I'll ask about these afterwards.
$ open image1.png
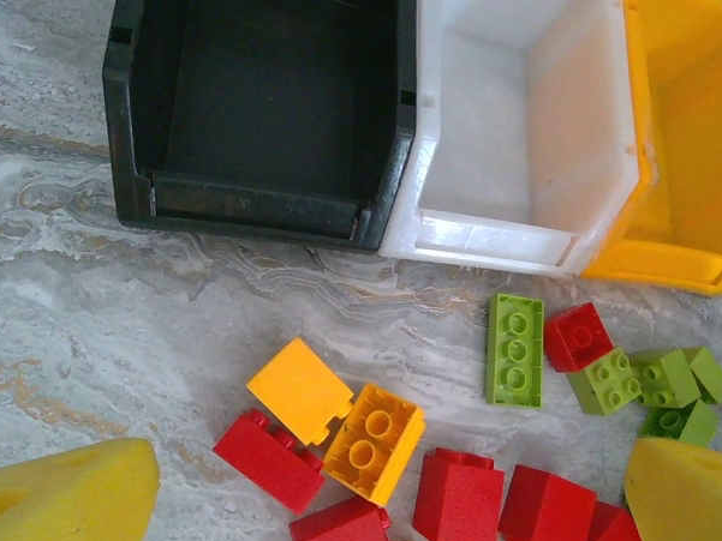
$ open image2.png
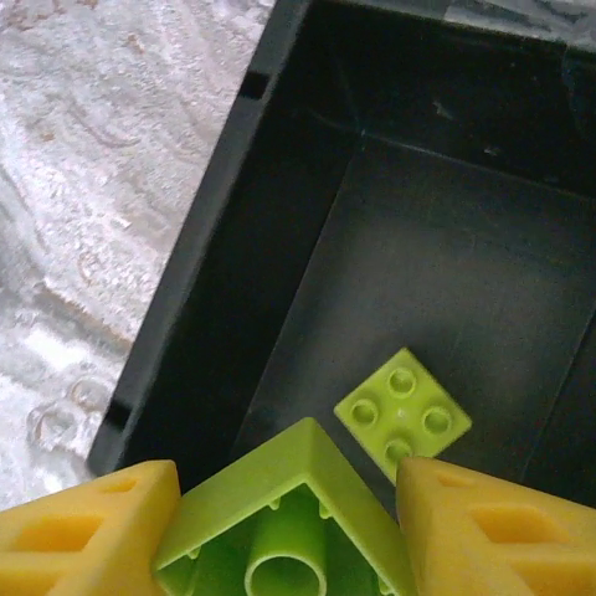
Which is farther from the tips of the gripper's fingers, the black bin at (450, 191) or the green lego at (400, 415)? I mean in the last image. the black bin
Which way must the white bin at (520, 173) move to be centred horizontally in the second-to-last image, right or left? left
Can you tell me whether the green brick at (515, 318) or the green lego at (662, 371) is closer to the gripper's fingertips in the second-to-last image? the green brick
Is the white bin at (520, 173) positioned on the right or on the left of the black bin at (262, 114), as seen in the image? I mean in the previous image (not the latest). right
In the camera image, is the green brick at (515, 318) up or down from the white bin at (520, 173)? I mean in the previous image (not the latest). down
